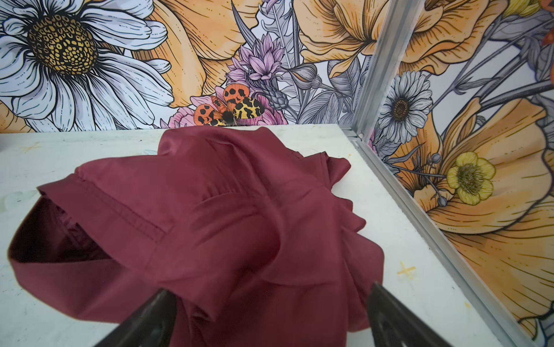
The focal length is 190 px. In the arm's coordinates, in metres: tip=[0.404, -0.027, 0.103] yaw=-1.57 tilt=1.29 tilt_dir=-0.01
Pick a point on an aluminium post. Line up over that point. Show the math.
Aluminium post: pixel (386, 60)
Spot straight below the gripper: (266, 341)
Error right in the picture ≈ 0.228 m
Error up in the picture ≈ 0.387 m
Picture right, in the arm's axes = (cos(yaw), sin(yaw)) = (cos(-1.57), sin(-1.57)) = (0.001, -1.000)
Picture up, in the arm's axes = (-sin(yaw), cos(yaw)) = (1.000, 0.001)
Move = error right * picture right + error up * picture up = 0.228 * (0.001, -1.000) + 0.387 * (1.000, 0.001) = (0.387, -0.228) m
Target = tip + move = (0.404, -0.027) + (0.387, -0.228) = (0.791, -0.255) m
Length of the move = sqrt(0.387^2 + (-0.228)^2) = 0.449 m
Lined up before the move (within 0.02 m)? 0.449 >= 0.02, so no
